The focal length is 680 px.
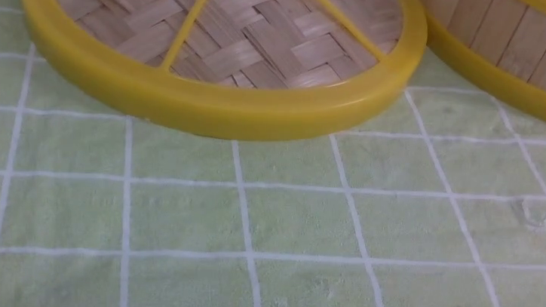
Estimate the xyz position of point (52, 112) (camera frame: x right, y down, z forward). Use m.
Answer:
(-0.102, -0.019, 0.310)

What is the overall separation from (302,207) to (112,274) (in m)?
0.091

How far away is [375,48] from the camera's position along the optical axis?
1.201 feet

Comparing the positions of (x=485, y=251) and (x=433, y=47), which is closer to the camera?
(x=485, y=251)

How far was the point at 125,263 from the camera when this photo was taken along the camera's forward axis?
0.257 metres

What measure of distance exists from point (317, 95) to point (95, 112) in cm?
10.6

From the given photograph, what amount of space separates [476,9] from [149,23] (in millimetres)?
175

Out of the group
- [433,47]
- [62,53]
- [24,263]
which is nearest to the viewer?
[24,263]

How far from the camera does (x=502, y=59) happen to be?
15.01 inches

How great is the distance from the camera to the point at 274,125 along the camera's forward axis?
0.322m

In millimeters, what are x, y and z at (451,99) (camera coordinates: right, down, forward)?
(96, -29, 386)

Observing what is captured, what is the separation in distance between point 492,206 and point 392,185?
4.8cm

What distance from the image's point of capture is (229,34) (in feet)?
1.111

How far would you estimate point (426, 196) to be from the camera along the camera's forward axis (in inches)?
12.76

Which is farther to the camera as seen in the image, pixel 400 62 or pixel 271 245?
pixel 400 62

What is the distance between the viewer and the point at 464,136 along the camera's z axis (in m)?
0.364

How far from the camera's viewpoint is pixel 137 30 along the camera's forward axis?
32.9cm

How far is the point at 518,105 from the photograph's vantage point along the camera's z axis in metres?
0.389

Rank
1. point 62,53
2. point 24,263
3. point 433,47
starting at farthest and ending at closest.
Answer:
point 433,47, point 62,53, point 24,263

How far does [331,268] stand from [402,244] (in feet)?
0.124

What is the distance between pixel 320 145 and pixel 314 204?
0.040 m

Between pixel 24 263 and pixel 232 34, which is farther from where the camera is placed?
pixel 232 34

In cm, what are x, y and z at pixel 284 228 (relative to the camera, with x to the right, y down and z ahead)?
(0.5, 3.2, 29.0)
